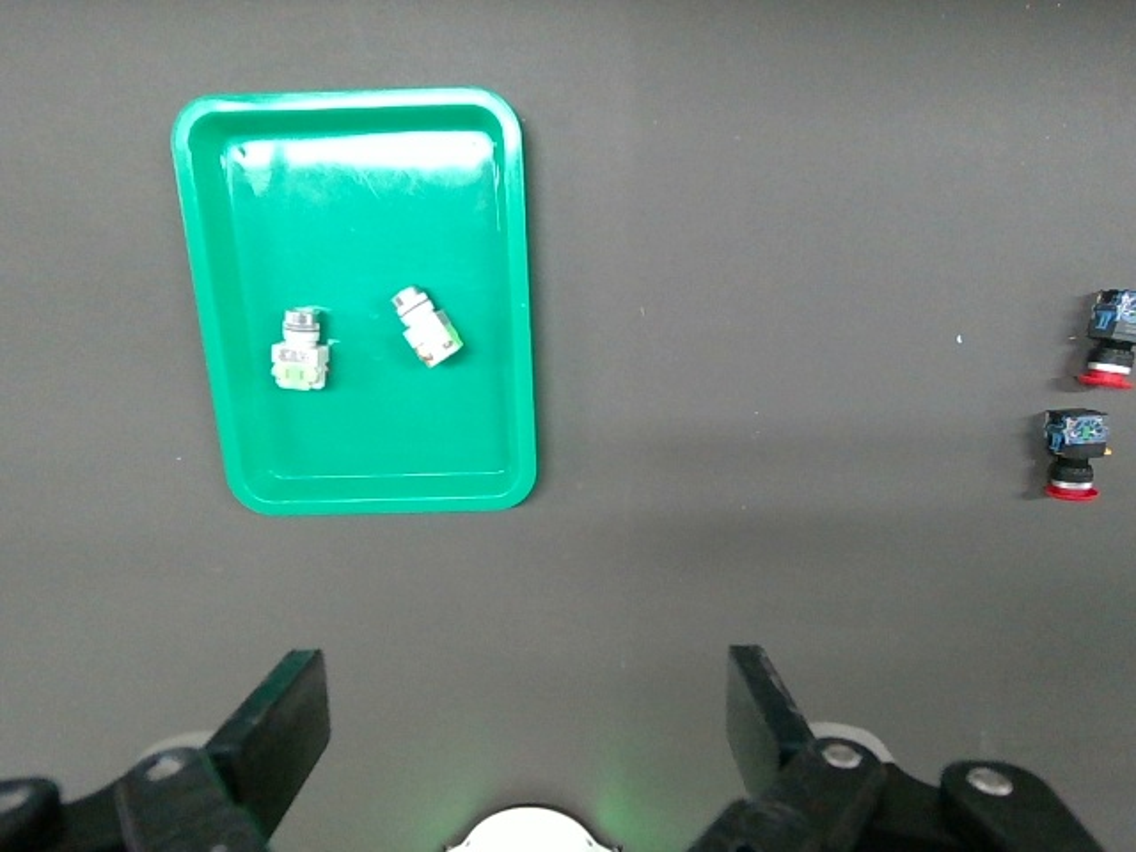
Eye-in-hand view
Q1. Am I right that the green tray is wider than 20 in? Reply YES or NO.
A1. NO.

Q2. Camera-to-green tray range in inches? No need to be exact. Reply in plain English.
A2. The camera is 22 in from the green tray.

